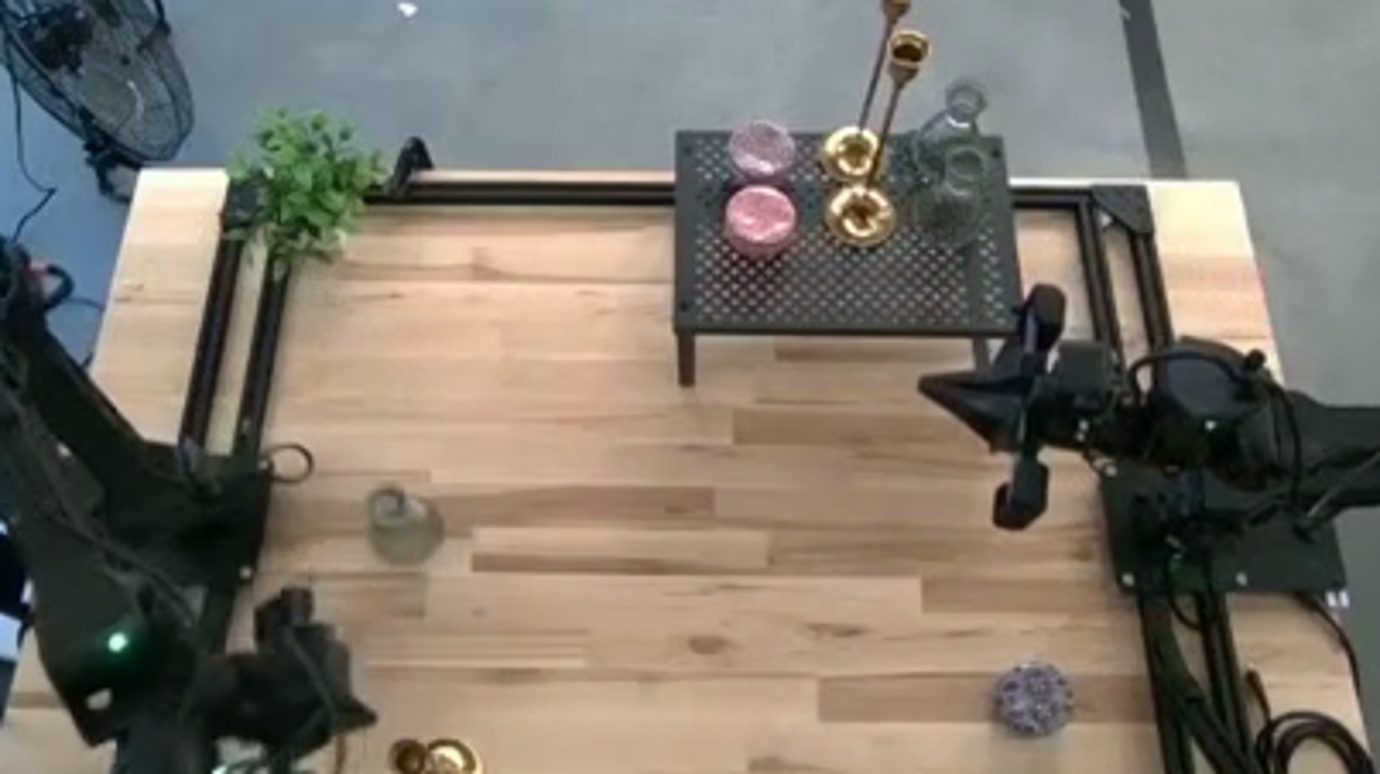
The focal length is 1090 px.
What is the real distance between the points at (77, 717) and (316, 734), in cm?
17.3
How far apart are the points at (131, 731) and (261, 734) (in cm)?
11.0
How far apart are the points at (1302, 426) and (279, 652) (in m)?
0.765
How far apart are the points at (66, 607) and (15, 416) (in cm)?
12.2
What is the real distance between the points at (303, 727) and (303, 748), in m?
0.017
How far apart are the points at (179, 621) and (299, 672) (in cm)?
9.9
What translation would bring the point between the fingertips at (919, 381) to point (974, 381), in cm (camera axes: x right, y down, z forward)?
3.9, 0.0, -1.3
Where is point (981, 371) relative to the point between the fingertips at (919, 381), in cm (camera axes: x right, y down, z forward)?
4.5, -0.8, -1.1
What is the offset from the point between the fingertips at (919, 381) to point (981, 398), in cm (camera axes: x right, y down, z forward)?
4.2, 1.3, -2.1
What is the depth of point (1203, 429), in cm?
75.6
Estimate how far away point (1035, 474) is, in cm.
78.9
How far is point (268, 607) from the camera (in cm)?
85.3
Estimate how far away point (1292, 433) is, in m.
0.801
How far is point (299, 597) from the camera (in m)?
0.845
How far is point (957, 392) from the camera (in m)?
0.838
